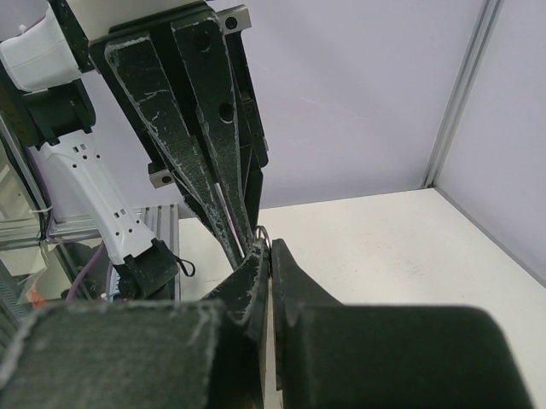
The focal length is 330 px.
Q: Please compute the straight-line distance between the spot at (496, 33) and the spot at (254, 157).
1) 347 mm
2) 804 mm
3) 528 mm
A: 2
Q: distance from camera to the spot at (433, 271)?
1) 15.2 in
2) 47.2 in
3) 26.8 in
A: 3
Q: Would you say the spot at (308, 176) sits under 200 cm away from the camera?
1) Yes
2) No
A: 1
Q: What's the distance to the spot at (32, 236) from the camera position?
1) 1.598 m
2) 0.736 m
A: 2
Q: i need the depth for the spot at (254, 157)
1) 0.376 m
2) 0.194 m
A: 2
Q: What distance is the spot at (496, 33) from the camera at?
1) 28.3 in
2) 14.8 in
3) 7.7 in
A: 1
